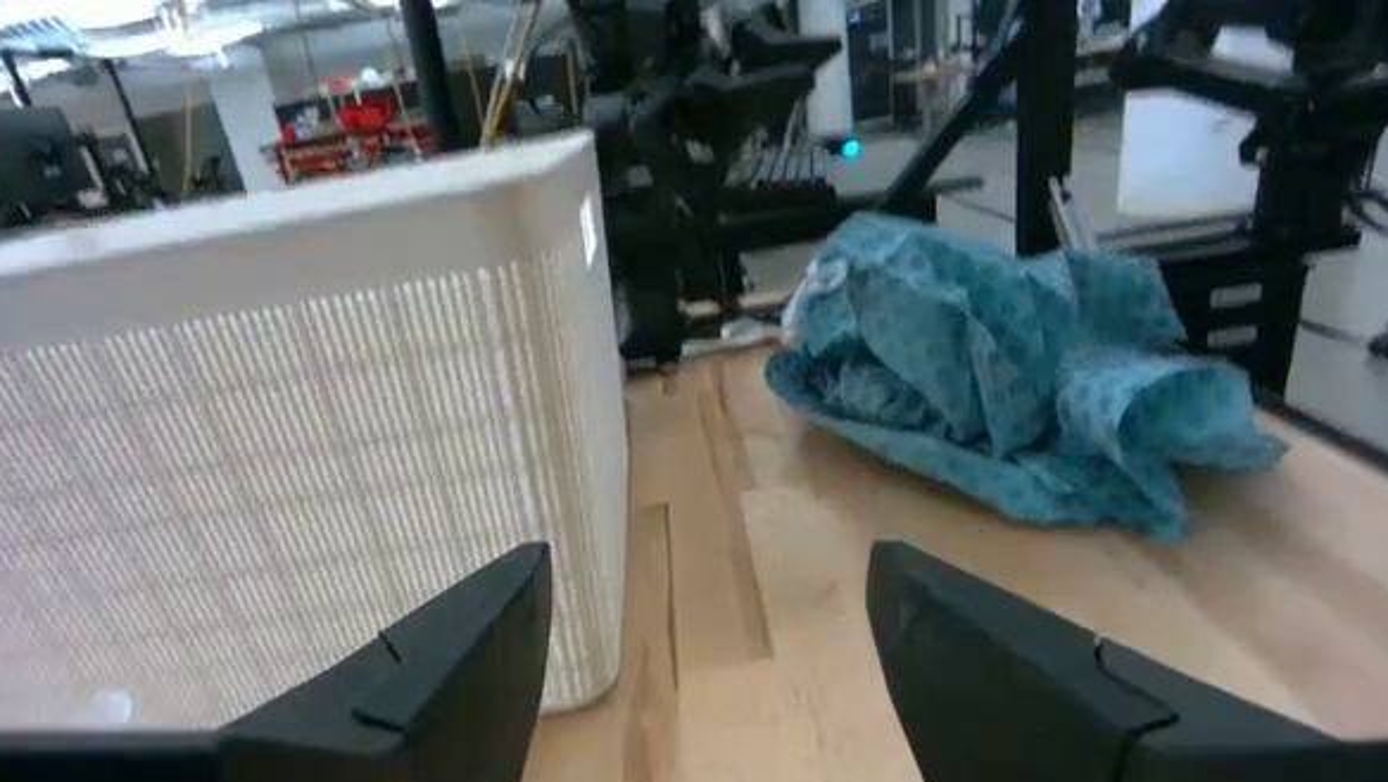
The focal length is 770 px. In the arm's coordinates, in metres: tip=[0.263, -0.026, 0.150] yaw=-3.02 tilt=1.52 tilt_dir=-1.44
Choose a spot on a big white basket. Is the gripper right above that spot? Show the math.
Big white basket: pixel (243, 405)
Going straight down, the gripper lands: below the picture
Offset right in the picture: about -0.149 m
Offset up in the picture: about 0.147 m
Picture right, in the arm's axes = (cos(yaw), sin(yaw)) = (cos(-3.02), sin(-3.02)) = (-0.993, -0.121)
Picture up, in the arm's axes = (-sin(yaw), cos(yaw)) = (0.121, -0.993)
Move = offset right * picture right + offset up * picture up = -0.149 * (-0.993, -0.121) + 0.147 * (0.121, -0.993) = (0.166, -0.128) m
Goal = tip + move = (0.263, -0.026) + (0.166, -0.128) = (0.429, -0.154) m
Length of the move = sqrt(0.166^2 + (-0.128)^2) = 0.210 m
Lined up (within 0.02 m)? 0.210 >= 0.02, so no
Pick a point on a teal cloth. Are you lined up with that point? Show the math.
Teal cloth: pixel (982, 360)
Going straight down, the gripper lands: below the picture
Offset right in the picture: about 0.154 m
Offset up in the picture: about 0.296 m
Picture right, in the arm's axes = (cos(yaw), sin(yaw)) = (cos(-3.02), sin(-3.02)) = (-0.993, -0.121)
Picture up, in the arm's axes = (-sin(yaw), cos(yaw)) = (0.121, -0.993)
Move = offset right * picture right + offset up * picture up = 0.154 * (-0.993, -0.121) + 0.296 * (0.121, -0.993) = (-0.117, -0.313) m
Goal = tip + move = (0.263, -0.026) + (-0.117, -0.313) = (0.146, -0.339) m
Length of the move = sqrt((-0.117)^2 + (-0.313)^2) = 0.334 m
Lined up (within 0.02 m)? 0.334 >= 0.02, so no
